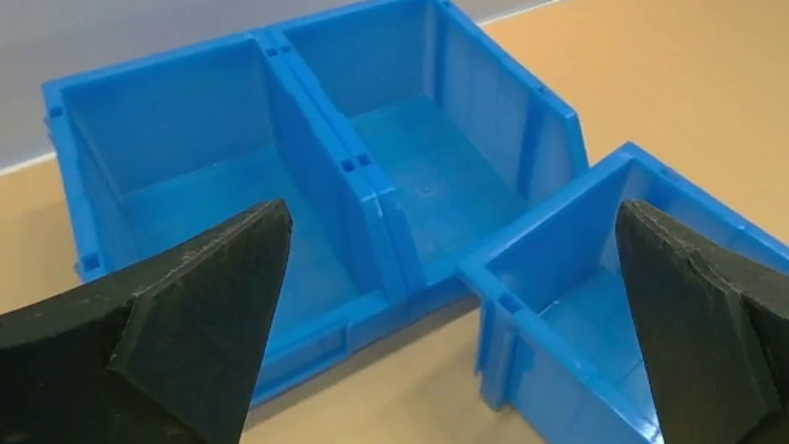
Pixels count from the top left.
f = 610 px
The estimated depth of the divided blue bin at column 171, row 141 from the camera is 47 cm.
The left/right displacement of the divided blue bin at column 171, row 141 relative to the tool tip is 23 cm to the left.
